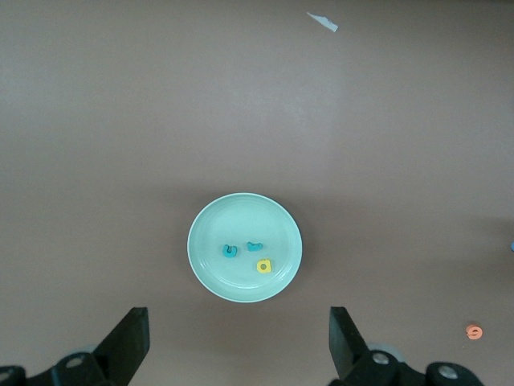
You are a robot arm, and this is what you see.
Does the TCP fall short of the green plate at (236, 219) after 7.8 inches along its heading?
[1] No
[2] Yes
2
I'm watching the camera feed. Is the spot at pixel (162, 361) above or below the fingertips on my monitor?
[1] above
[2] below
2
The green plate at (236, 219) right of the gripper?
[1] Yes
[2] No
2
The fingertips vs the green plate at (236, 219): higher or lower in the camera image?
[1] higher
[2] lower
2
